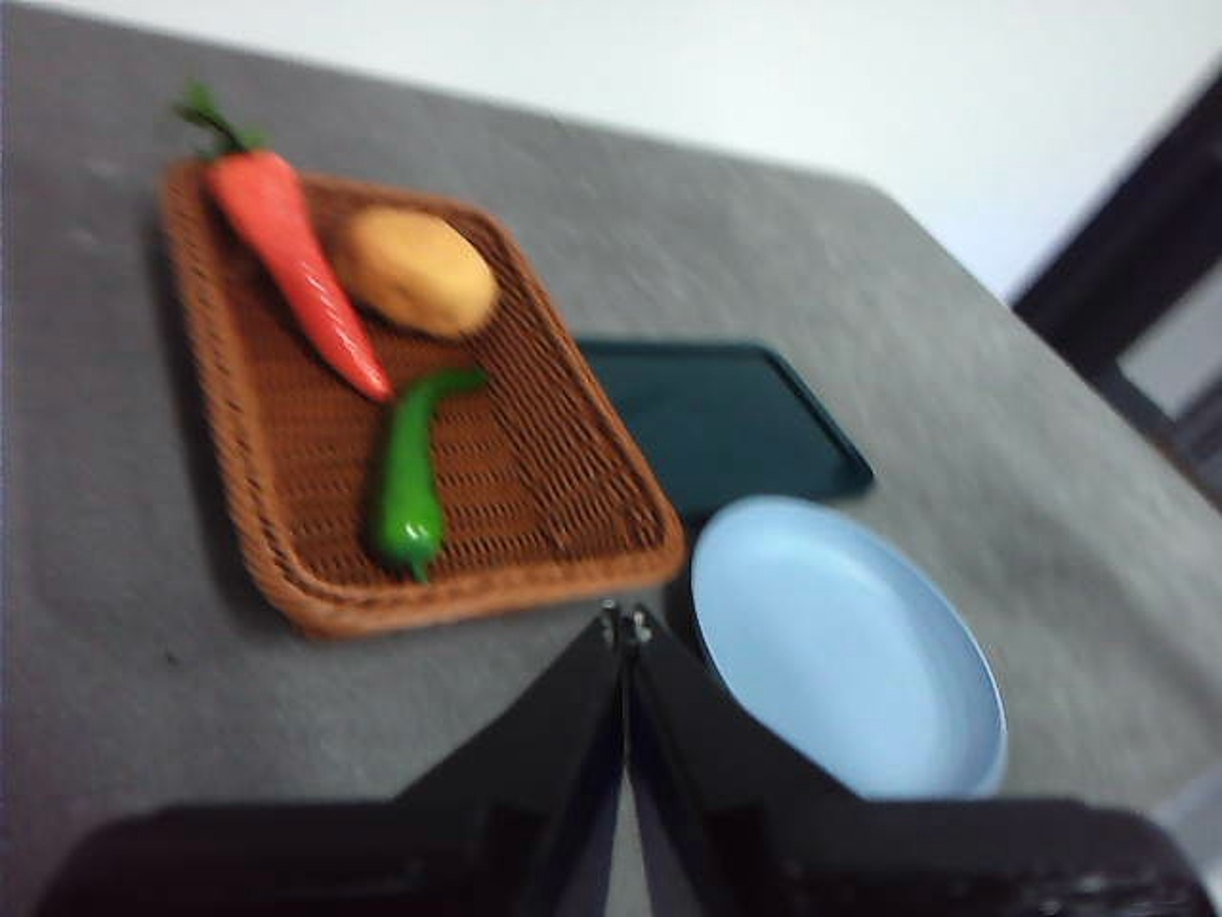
the rounded orange-yellow fruit - width = 2.5 inches
the blue plate vs the red-orange carrot farther = the blue plate
depth of the long green pepper = 15.1 inches
the brown wicker basket z-depth = 17.5 inches
